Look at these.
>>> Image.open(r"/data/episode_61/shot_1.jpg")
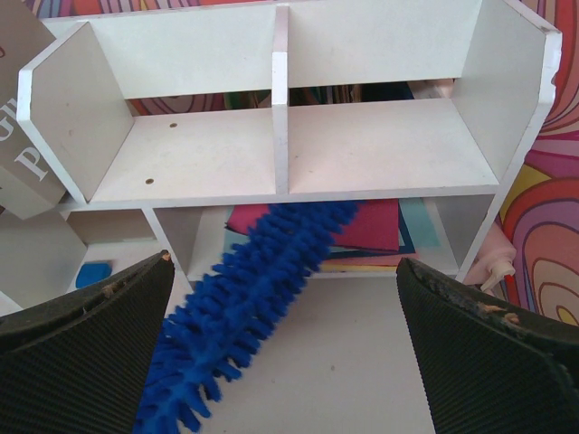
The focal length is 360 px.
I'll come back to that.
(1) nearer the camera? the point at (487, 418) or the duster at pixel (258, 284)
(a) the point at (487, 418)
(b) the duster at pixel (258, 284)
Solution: a
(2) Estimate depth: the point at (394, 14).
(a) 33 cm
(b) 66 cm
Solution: a
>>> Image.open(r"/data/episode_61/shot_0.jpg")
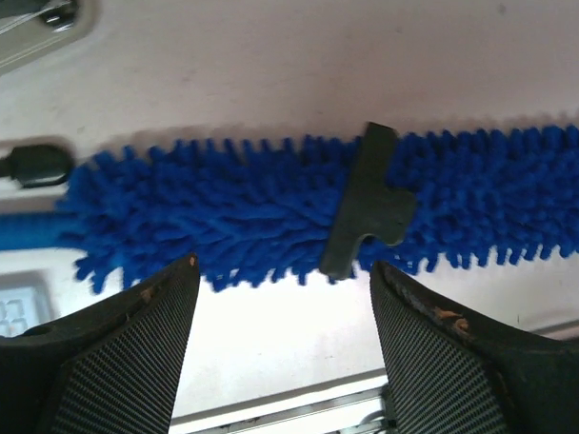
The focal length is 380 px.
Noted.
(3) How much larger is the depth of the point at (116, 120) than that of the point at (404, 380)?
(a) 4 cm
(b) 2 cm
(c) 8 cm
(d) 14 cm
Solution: d
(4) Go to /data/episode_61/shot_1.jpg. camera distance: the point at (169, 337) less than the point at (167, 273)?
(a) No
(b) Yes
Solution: a
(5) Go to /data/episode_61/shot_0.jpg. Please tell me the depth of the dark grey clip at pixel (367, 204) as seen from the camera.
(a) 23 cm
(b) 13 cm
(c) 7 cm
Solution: a
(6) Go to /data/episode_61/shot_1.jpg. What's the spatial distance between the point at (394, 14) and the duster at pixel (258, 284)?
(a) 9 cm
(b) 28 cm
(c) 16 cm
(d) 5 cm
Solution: b
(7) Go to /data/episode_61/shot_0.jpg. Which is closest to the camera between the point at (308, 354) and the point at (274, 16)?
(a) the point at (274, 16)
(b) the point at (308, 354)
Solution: a
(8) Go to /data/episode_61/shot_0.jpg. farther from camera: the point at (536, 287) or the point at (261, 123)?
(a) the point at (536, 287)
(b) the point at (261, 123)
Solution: a
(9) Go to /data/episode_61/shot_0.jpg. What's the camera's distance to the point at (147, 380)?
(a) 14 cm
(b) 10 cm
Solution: b
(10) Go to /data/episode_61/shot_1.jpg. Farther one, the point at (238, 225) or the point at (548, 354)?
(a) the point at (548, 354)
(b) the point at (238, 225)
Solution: b
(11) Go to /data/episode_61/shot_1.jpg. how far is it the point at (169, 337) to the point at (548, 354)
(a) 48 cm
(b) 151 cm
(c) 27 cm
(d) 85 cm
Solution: c
